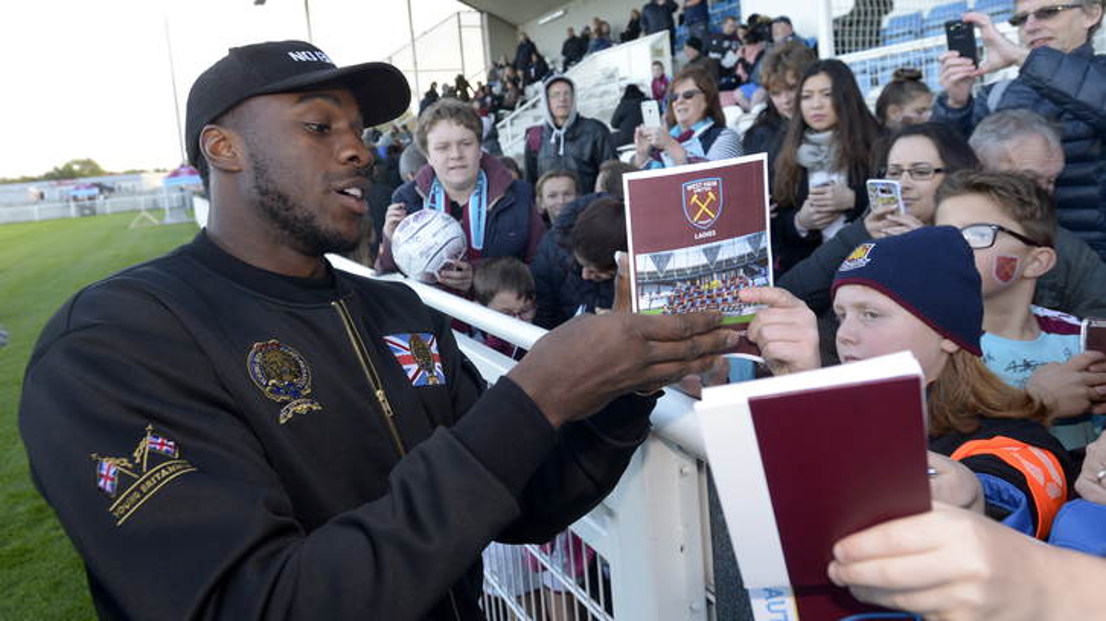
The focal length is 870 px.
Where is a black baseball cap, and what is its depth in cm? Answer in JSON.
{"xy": [288, 78], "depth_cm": 109.7}
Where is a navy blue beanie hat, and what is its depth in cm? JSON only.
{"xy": [923, 280], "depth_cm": 112.2}
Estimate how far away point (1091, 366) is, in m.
1.299
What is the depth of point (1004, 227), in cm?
144.6
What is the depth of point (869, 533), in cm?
64.0
